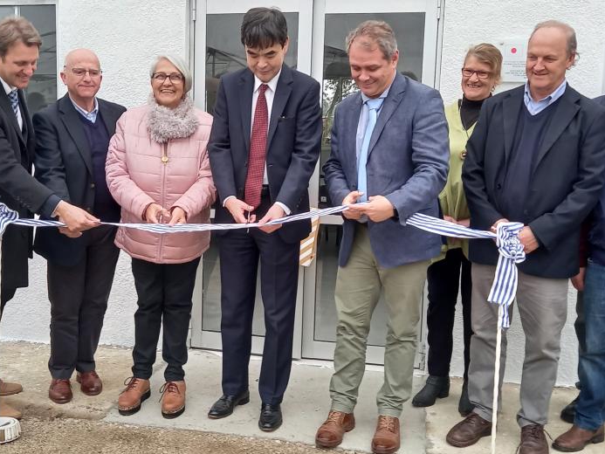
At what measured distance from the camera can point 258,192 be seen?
144 inches

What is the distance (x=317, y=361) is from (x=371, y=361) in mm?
407

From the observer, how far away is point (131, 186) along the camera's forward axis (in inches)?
147

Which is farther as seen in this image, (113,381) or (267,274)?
(113,381)

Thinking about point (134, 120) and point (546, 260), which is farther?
point (134, 120)

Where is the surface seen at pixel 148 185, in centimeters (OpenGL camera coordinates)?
(-87, 24, -380)

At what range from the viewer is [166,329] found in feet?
13.3

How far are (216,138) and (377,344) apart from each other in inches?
81.9

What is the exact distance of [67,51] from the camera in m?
5.12

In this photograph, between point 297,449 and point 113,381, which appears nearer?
point 297,449

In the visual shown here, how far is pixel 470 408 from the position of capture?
13.1ft

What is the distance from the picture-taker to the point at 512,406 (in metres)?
4.16

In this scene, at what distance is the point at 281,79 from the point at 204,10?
1589 mm

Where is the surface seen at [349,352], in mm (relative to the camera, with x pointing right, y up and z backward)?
(258, -685, -3599)

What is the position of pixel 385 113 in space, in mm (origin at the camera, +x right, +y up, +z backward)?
(427, 586, -3375)

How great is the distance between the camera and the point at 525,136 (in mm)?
3249

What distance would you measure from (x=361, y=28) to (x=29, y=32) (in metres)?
1.82

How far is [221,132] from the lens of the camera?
12.1ft

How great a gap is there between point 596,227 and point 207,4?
124 inches

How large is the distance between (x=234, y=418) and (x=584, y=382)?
1989mm

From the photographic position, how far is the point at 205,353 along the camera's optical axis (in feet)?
16.8
